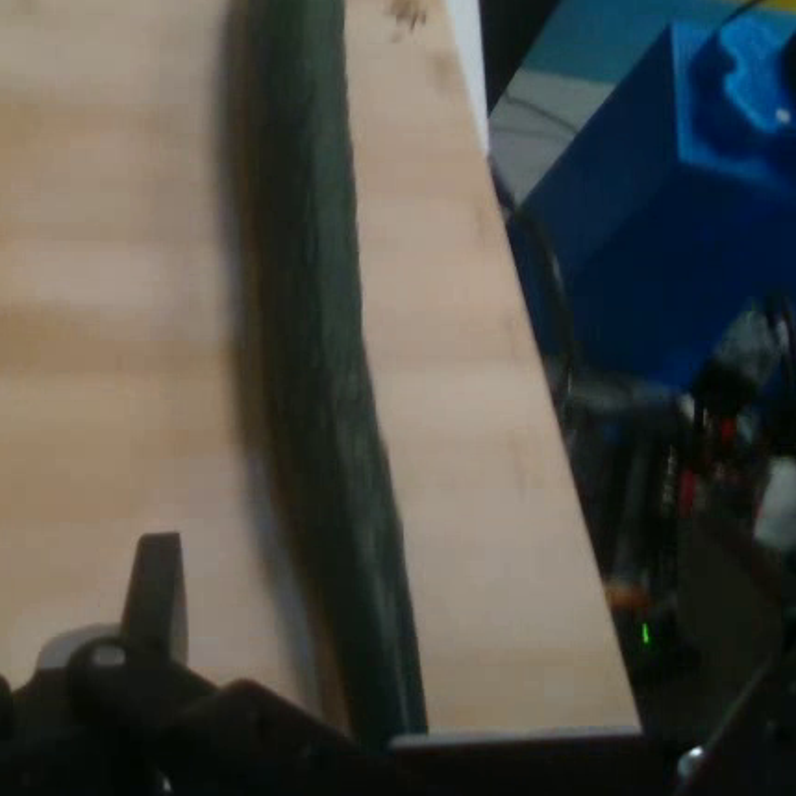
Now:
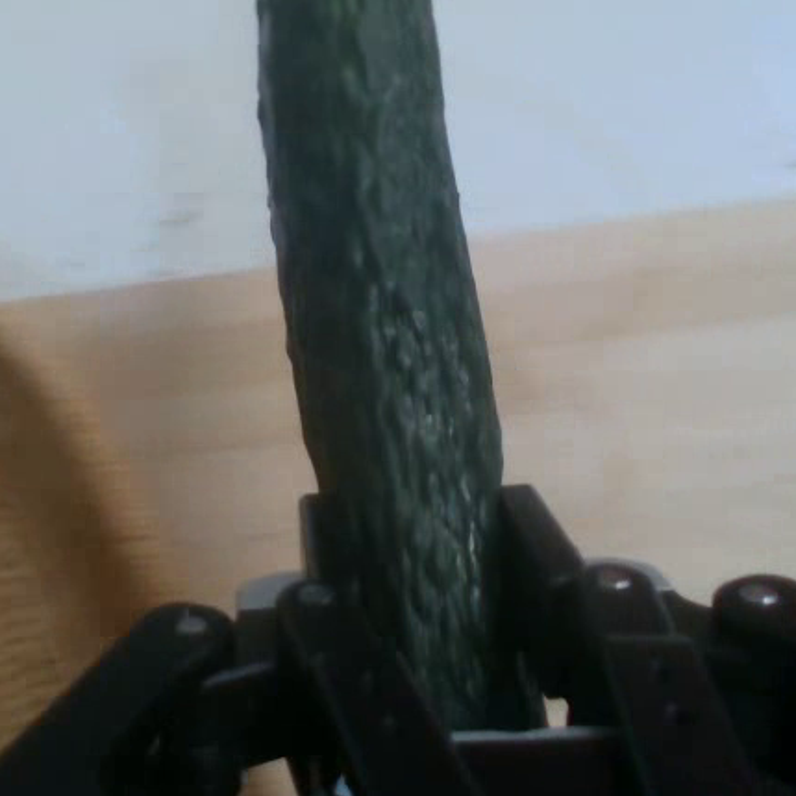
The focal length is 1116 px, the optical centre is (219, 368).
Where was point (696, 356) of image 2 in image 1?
[170, 14]
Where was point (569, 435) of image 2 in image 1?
[54, 52]
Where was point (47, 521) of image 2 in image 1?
out of view
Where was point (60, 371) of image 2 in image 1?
out of view
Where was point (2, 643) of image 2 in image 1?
out of view
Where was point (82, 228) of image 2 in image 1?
out of view
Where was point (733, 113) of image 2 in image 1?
out of view
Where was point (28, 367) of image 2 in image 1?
out of view
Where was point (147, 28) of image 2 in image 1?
out of view
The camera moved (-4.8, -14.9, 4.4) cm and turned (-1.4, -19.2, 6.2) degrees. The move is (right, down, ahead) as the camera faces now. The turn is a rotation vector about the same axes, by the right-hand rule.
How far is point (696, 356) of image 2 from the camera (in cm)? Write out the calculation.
Match in image 1: (170, 14)
Lens distortion: small
With the camera's turn undone = (170, 14) rotated by (1.4, 19.2, -6.2) degrees = (512, -43)
Parallax in y = -43 - 356 = -399 px
Pixels from centre = -43 - 368 = -411 px
Depth = (focal length * move down - pixels from centre * move ahead) / parallax = (1116 * (-14.9) - (-411) * 4.4) / (-399) = (-16628.4 - (-1808.4)) / (-399) = -14820 / (-399) = 37.1 cm
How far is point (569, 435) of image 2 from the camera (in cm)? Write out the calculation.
Match in image 1: (54, 52)
Lens distortion: small
With the camera's turn undone = (54, 52) rotated by (1.4, 19.2, -6.2) degrees = (396, 21)
Parallax in y = 21 - 435 = -414 px
Pixels from centre = 21 - 368 = -347 px
Depth = (focal length * move down - pixels from centre * move ahead) / parallax = (1116 * (-14.9) - (-347) * 4.4) / (-414) = (-16628.4 - (-1526.8)) / (-414) = -15101.6 / (-414) = 36.5 cm
